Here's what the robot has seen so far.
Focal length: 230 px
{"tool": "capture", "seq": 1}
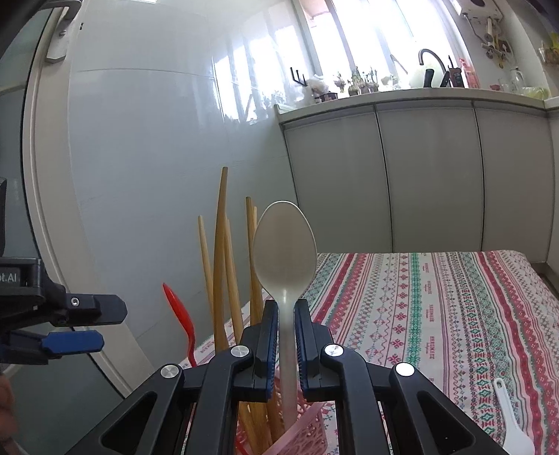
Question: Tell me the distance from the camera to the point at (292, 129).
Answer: 92.7 centimeters.

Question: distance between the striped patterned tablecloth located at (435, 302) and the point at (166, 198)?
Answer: 57.9 centimeters.

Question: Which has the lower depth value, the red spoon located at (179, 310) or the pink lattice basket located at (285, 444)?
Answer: The pink lattice basket.

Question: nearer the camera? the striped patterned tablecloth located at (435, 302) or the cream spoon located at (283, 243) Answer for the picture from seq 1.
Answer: The cream spoon.

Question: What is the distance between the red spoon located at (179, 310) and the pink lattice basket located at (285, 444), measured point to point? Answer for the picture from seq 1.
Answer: 10.6 centimeters.

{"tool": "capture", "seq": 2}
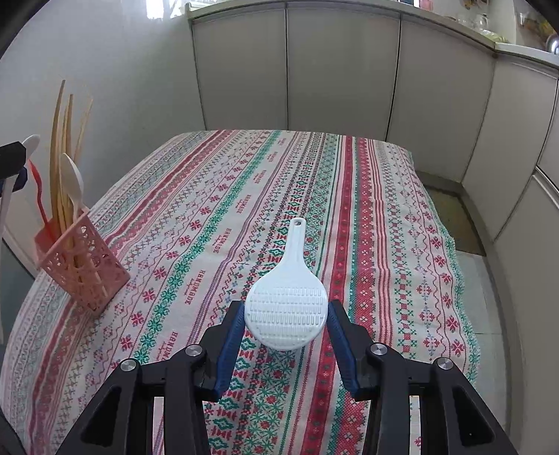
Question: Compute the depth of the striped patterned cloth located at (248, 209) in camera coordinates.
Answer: 30.7 centimeters.

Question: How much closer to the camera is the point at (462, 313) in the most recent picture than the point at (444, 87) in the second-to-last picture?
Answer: 37.6 centimeters.

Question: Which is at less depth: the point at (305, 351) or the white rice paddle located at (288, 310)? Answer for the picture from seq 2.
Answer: The white rice paddle located at (288, 310).

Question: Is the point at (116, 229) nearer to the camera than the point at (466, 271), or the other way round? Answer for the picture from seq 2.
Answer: The point at (116, 229).

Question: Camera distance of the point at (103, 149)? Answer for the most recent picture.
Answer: 50.3 centimeters.

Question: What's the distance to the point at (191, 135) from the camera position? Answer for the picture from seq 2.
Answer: 54.3 centimeters.

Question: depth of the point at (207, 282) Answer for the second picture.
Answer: 22.0 centimeters.

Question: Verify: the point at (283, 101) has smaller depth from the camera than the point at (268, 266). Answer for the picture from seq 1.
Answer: No.

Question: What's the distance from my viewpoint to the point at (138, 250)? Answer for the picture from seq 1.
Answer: 42.1 centimeters.

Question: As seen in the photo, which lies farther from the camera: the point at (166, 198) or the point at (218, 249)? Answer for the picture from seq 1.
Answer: The point at (166, 198).

